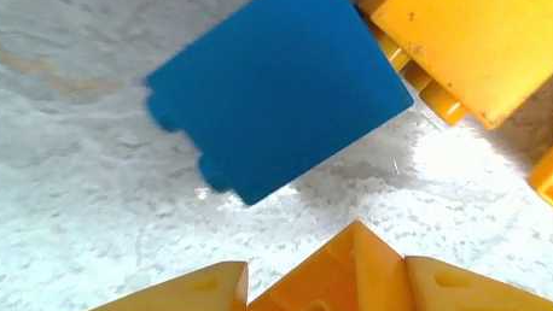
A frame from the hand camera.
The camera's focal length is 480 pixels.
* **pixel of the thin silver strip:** Thin silver strip not visible
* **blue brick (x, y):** (279, 77)
